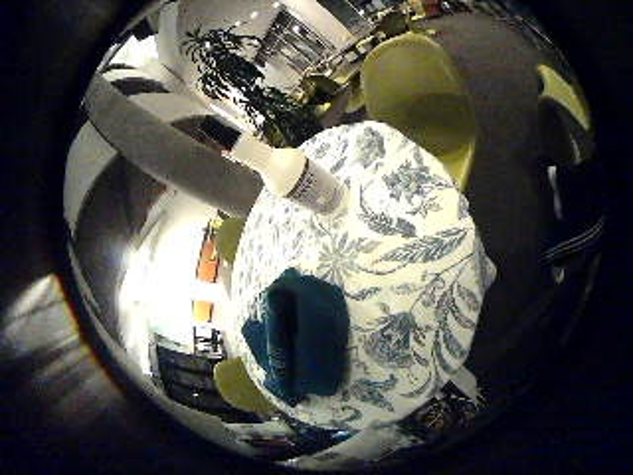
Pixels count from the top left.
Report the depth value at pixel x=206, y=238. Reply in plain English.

The z-distance from the camera to pixel x=206, y=238 is 394.2 centimeters.

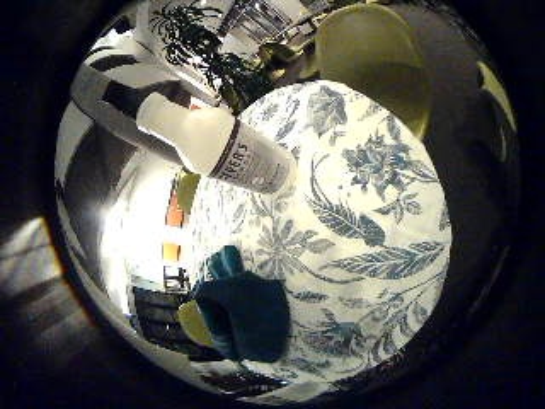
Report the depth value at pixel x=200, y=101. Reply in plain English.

The z-distance from the camera to pixel x=200, y=101 is 370.3 centimeters.

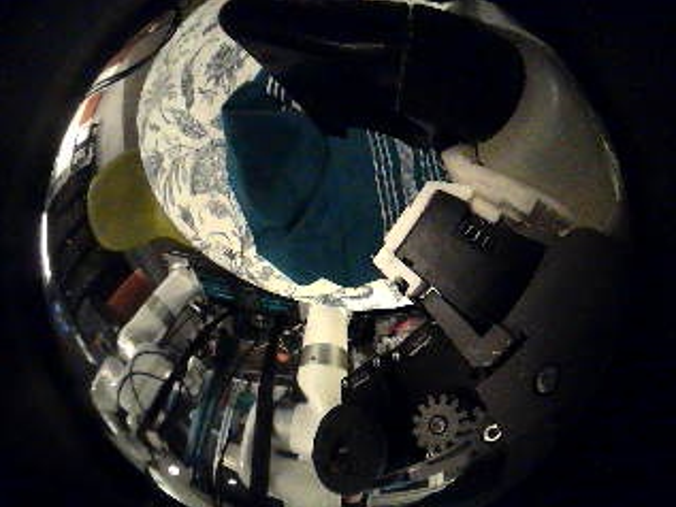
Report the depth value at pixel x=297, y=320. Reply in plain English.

The z-distance from the camera to pixel x=297, y=320 is 46.7 centimeters.

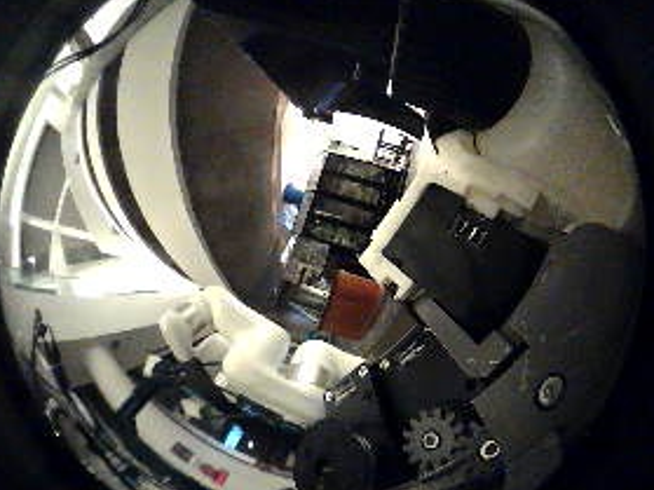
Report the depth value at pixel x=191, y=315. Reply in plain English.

The z-distance from the camera to pixel x=191, y=315 is 31.5 centimeters.

